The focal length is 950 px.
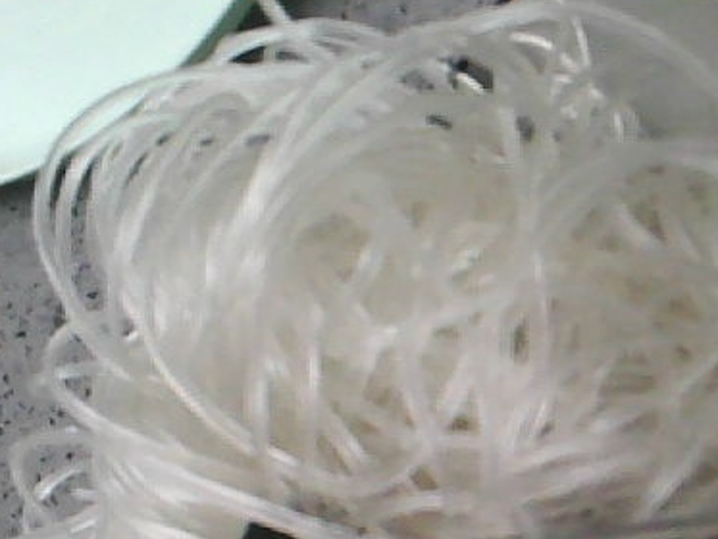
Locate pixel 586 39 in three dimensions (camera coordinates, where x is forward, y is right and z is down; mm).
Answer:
(155, 37, -37)

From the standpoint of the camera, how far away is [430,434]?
0.319ft

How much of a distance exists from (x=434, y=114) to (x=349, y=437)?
40 mm

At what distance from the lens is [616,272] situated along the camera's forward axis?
0.101 meters

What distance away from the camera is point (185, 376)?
0.111m

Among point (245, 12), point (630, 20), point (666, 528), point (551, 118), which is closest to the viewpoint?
point (666, 528)

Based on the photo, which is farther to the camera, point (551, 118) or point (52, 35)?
point (52, 35)

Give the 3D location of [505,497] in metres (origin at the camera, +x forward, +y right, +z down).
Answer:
(0.093, 0.015, 0.023)

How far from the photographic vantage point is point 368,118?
0.377 ft

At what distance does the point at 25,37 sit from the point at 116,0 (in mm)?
24

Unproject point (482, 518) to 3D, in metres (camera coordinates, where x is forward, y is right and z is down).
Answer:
(0.093, 0.012, 0.025)

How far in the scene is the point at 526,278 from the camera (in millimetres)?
100

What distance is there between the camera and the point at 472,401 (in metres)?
0.097

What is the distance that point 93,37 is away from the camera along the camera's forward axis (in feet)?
0.729

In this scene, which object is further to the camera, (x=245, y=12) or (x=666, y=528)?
(x=245, y=12)

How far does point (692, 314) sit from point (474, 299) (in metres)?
0.024

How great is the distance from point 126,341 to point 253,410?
2.5cm

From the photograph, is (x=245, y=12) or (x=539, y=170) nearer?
(x=539, y=170)

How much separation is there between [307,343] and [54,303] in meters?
0.132

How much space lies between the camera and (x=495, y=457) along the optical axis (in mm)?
94

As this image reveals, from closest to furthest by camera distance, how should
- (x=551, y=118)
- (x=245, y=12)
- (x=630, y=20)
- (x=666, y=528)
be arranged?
(x=666, y=528)
(x=551, y=118)
(x=630, y=20)
(x=245, y=12)

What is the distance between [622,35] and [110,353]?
9.4 cm

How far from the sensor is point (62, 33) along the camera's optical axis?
0.225m
